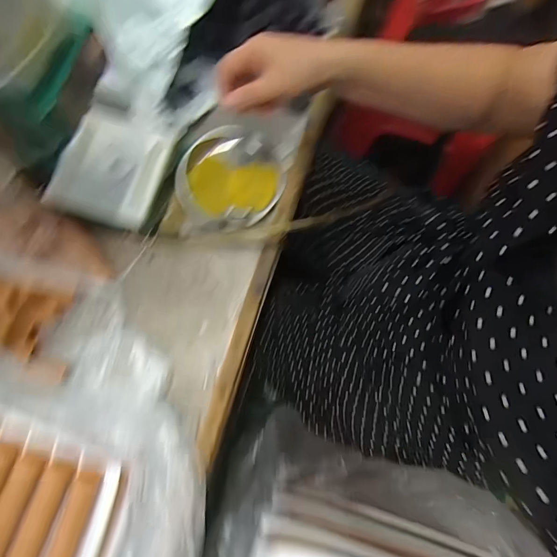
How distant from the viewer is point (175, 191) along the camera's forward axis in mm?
435

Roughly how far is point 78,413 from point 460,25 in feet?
2.92

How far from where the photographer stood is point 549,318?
197mm

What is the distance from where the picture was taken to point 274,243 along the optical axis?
0.42 meters

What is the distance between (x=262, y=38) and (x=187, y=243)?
230 mm

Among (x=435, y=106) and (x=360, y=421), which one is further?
(x=360, y=421)

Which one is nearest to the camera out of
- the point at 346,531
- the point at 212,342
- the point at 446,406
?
the point at 446,406

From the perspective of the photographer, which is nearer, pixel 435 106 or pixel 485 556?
pixel 435 106

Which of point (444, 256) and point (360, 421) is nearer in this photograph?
point (444, 256)

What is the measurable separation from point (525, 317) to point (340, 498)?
48.1cm

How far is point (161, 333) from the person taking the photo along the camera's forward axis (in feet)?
1.35

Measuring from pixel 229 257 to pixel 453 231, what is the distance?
248 mm

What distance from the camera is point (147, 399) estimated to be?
1.270ft

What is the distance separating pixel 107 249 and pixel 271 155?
249mm

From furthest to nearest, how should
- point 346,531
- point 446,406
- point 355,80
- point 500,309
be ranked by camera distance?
point 346,531 > point 355,80 > point 446,406 > point 500,309

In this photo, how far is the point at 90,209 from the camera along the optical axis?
1.307 ft

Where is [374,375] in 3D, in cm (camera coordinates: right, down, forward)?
(11.0, 11.1, 39.4)

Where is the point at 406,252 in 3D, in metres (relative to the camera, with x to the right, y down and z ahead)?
(0.136, -0.028, 0.367)

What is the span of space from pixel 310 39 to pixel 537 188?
0.821ft

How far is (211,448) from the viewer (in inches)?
14.78

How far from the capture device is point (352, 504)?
543mm

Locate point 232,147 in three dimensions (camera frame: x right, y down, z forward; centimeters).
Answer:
(-6.3, -17.6, 46.6)

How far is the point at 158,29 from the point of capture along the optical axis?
0.39 metres
